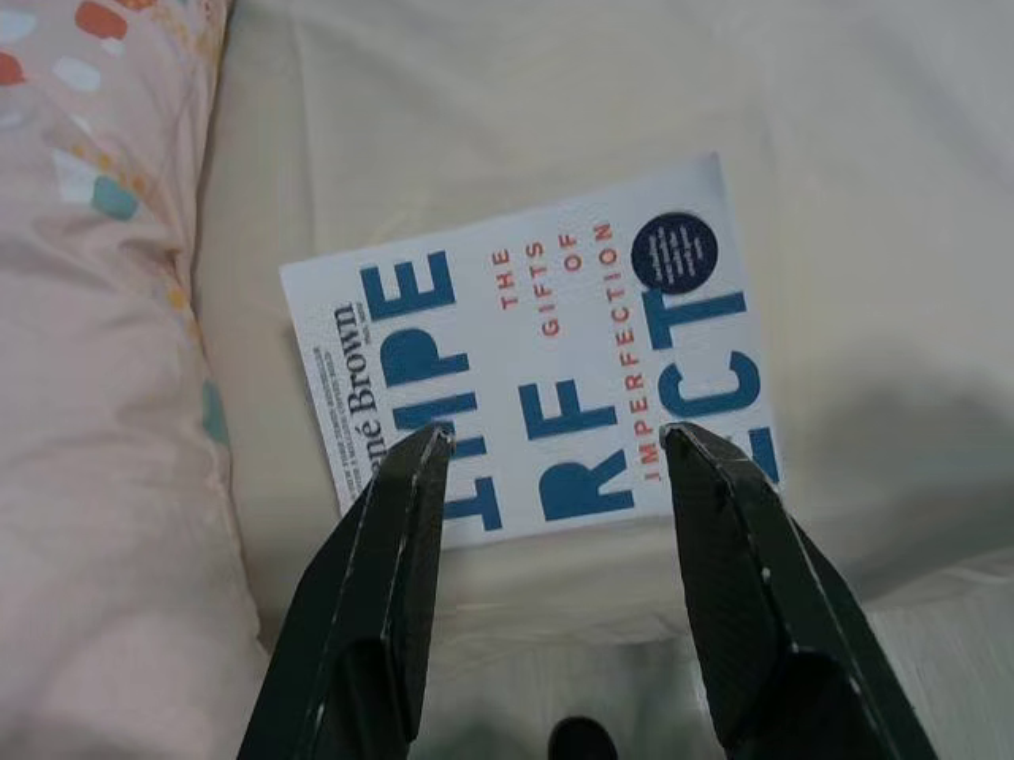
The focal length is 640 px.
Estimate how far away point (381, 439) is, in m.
0.303
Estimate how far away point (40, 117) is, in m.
0.313
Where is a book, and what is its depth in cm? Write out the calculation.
Position in the image: (558, 331)
Endpoints: (320, 430), (752, 317)
Span in pixels = sqrt((752 - 320)**2 + (430 - 317)**2) = 447 px
Physical span ~ 20.4 cm
Depth = focal length * physical span / span in pixels = 640 * 20.4 / 447 = 29.2 cm
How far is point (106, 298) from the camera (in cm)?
30.1
